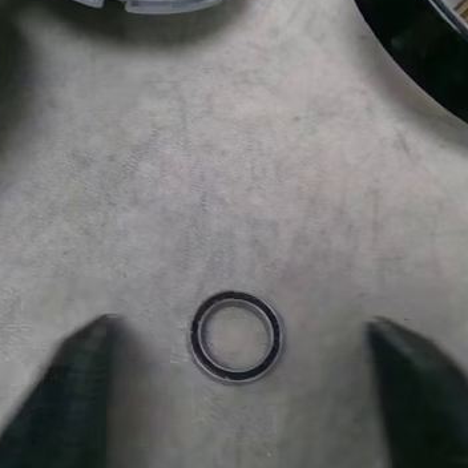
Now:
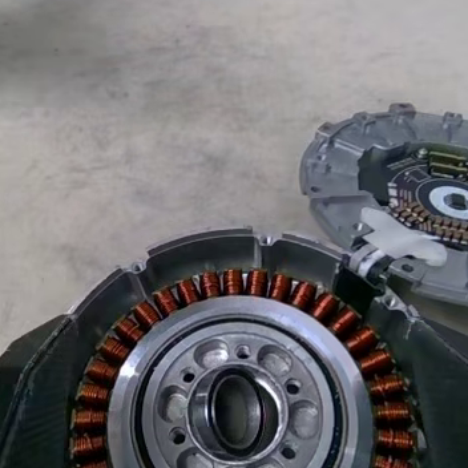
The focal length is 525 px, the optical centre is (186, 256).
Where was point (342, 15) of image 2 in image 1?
out of view
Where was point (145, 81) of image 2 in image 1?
out of view
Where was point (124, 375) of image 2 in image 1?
out of view
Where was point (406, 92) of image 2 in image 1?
out of view
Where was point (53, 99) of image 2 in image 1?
out of view
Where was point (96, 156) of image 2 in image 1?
out of view
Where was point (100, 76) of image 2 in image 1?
out of view
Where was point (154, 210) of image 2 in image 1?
out of view
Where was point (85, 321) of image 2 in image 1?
out of view
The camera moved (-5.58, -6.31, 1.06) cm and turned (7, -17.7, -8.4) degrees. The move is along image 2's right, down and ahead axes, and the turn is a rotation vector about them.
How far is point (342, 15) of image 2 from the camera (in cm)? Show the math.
Same point in image 1: out of view, so can't triangulate
Depth ≈ 24.6 cm
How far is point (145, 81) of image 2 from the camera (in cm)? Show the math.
Same point in image 1: out of view, so can't triangulate
Depth ≈ 23.1 cm
